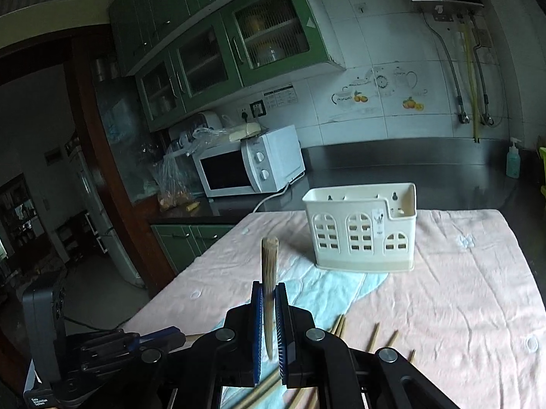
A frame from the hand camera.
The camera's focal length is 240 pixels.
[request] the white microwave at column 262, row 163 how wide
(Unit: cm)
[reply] Approximately 23.5 centimeters
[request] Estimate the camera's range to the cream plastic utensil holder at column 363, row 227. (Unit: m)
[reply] Approximately 0.365 meters
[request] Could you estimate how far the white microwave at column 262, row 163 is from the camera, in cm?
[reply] Approximately 91.9 centimeters
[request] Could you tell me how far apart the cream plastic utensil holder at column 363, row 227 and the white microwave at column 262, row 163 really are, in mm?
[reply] Approximately 635 millimeters
